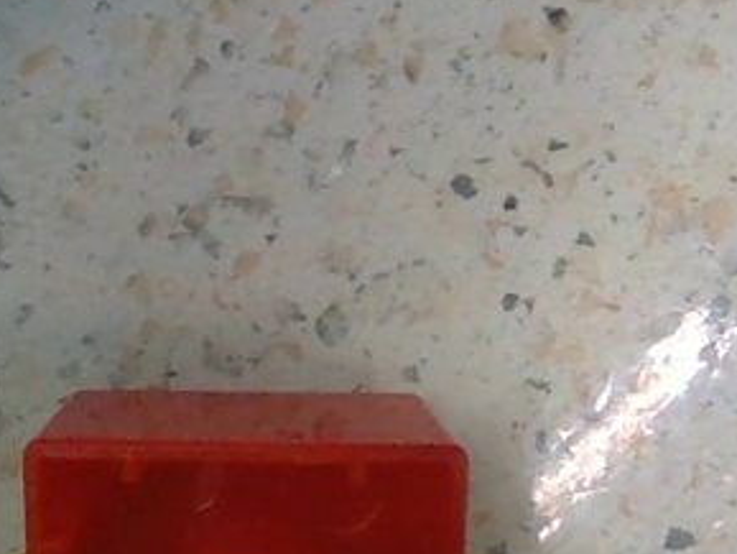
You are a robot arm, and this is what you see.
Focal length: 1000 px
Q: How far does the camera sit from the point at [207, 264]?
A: 9.2cm
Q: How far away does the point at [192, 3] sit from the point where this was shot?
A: 9.0cm
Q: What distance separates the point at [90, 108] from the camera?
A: 8.9cm
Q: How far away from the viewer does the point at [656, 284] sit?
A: 9.9cm
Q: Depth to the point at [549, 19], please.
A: 9.5cm
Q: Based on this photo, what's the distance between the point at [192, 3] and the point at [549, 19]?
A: 3.3cm
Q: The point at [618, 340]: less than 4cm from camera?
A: no
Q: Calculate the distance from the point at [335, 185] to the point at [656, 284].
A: 3.2cm
